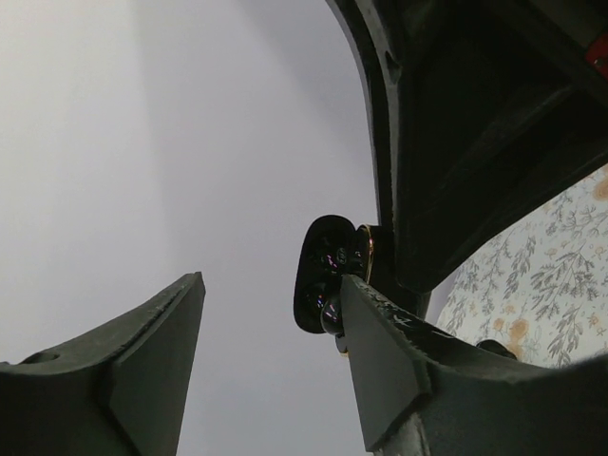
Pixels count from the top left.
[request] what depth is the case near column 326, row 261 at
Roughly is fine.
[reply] Depth: 17 cm.
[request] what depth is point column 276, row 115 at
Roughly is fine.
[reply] Depth: 70 cm.
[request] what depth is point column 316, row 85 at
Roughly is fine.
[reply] Depth: 73 cm.
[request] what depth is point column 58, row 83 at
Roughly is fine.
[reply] Depth: 62 cm.
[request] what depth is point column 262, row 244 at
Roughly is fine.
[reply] Depth: 68 cm.
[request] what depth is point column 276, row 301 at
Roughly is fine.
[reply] Depth: 68 cm.
